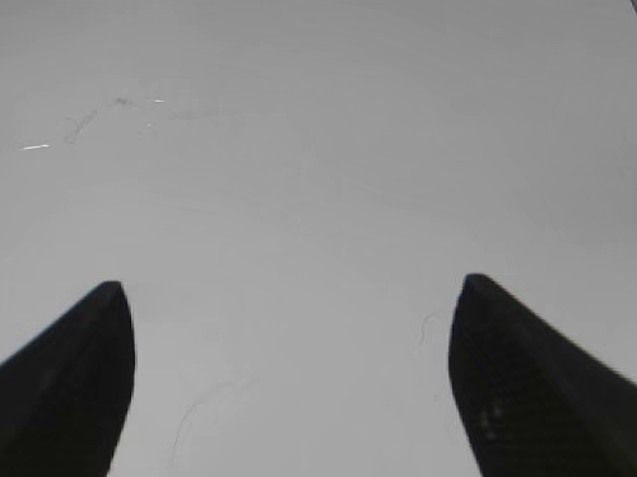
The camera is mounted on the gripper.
Q1. Out of the spot at pixel (21,59) and the spot at pixel (398,415), which is closer in?
A1. the spot at pixel (398,415)

Q2. Quick one: depth of the spot at pixel (350,403)? Answer in metres.
A2. 0.325 m

Q3. Guess how far the spot at pixel (138,450) is from the lens. Answer in metres.
A3. 0.307 m

Q4. Not the pixel distance, the real one: how far is the spot at pixel (138,450) from the spot at pixel (21,59)? Answer in metres.
A4. 0.305 m

